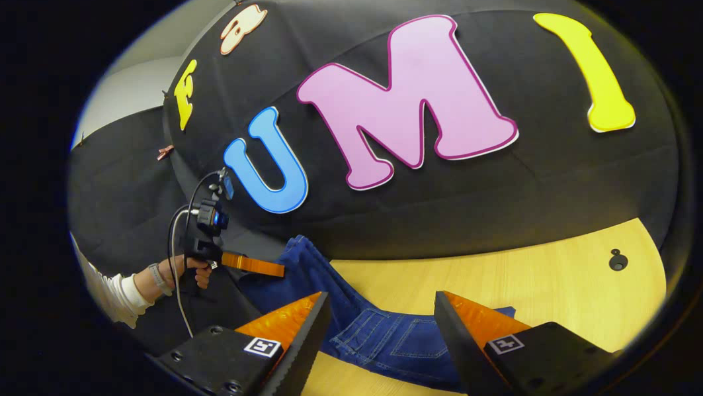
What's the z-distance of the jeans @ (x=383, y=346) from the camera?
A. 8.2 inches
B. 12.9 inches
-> B
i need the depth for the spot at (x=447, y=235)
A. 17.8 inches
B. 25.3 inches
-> A
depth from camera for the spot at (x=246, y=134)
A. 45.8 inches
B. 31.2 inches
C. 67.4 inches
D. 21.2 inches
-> D
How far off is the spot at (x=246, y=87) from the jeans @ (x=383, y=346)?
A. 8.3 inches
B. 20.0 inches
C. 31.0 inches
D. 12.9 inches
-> C
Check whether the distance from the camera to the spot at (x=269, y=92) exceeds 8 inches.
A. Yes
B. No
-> A
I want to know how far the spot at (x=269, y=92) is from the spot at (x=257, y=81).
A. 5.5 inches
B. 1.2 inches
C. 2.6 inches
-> C
